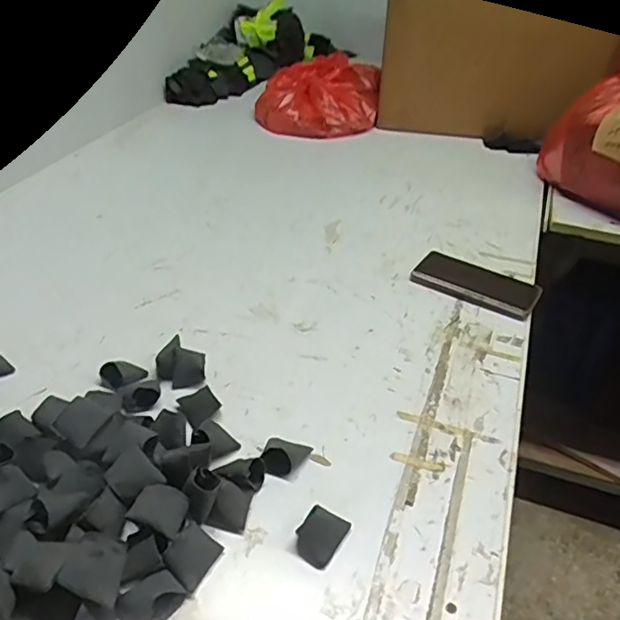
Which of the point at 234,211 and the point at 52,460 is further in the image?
the point at 234,211

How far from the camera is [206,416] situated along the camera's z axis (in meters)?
0.58

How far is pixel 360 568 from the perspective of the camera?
1.545ft

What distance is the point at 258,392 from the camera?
2.058 ft

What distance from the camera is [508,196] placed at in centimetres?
98.9

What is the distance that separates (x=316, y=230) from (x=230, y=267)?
0.550 ft

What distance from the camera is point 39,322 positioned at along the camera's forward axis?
0.71 metres

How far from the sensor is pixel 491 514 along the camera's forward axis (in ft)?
1.69

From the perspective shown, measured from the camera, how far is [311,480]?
540mm

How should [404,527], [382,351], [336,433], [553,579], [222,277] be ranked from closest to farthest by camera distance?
[404,527] → [336,433] → [382,351] → [222,277] → [553,579]

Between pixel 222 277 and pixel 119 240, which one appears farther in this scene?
pixel 119 240

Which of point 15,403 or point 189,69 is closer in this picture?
point 15,403

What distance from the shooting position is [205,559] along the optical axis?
46.7 cm

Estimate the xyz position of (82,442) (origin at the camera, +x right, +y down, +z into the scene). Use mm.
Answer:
(-200, 116, 509)

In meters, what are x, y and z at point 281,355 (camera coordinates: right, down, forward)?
(-0.033, 0.054, 0.678)

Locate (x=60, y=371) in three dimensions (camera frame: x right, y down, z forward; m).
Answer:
(-0.278, 0.069, 0.646)

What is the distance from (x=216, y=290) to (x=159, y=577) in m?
0.39

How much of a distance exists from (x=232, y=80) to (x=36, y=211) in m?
0.71

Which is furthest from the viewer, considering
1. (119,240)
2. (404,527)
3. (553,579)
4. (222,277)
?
(553,579)

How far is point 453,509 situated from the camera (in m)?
0.52

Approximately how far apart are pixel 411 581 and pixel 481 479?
0.417 feet

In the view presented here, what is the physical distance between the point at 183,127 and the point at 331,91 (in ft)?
1.07

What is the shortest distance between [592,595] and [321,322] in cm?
95.6
